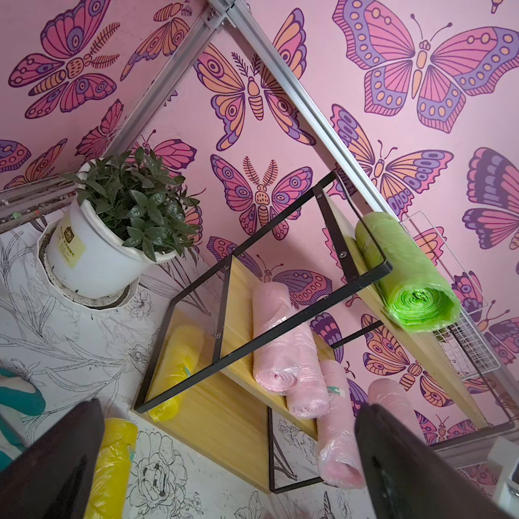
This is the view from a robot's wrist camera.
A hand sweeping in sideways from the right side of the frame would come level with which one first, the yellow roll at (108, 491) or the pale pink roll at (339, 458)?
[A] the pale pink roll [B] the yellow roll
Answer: A
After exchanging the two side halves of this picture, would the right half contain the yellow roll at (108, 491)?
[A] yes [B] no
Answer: A
